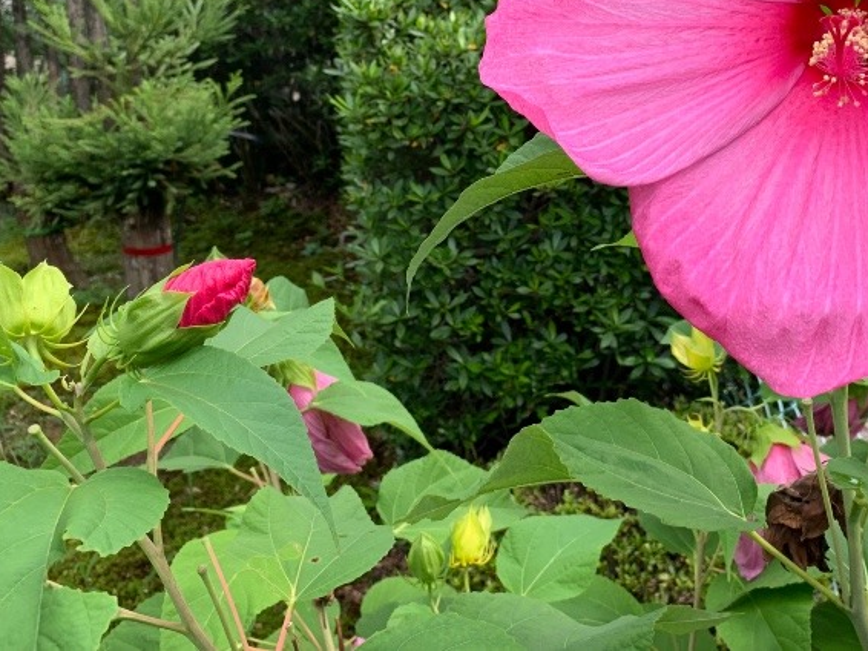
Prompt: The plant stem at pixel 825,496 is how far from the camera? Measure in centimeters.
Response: 73.1 cm

